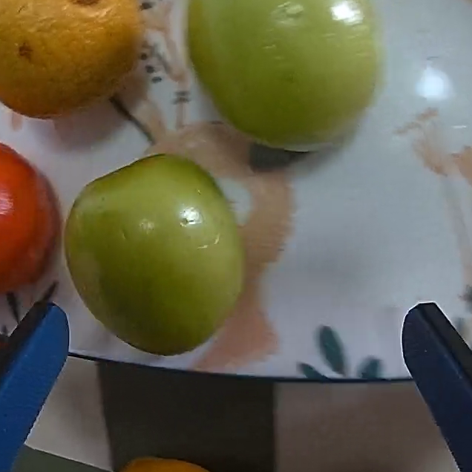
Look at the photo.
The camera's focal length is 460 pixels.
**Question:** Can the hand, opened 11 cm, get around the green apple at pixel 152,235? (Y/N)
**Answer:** Y.

